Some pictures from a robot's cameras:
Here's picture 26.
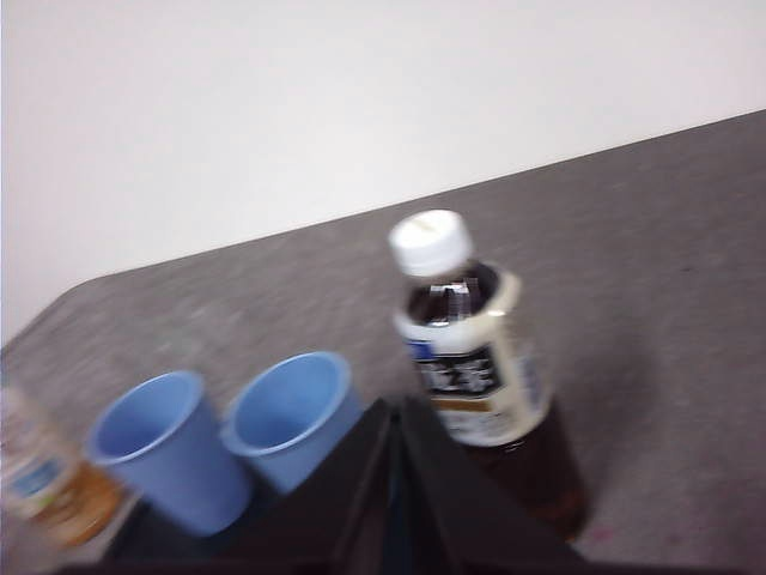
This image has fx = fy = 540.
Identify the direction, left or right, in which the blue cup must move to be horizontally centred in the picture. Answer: Right
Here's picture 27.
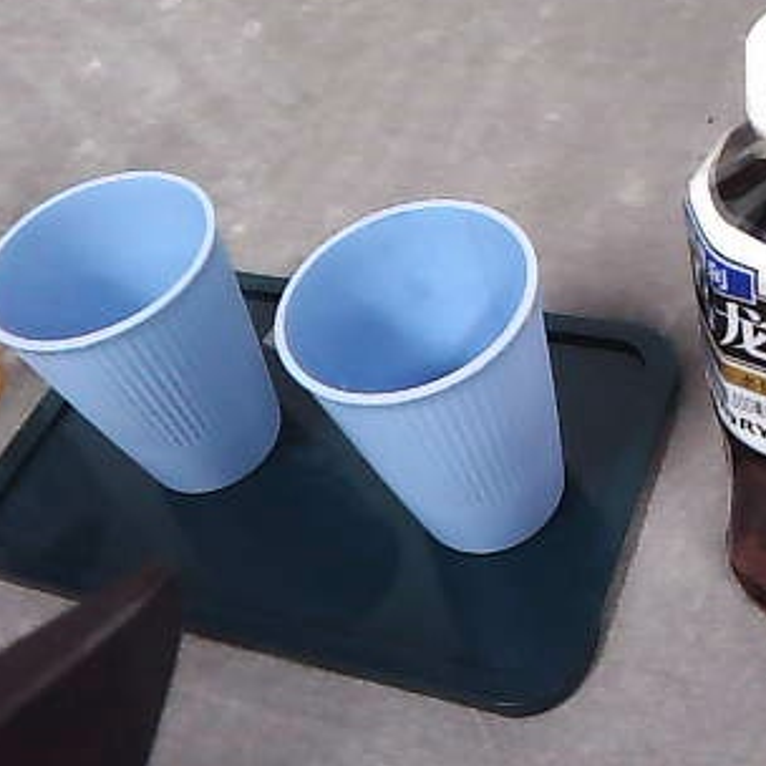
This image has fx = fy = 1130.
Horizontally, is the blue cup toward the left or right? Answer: Left
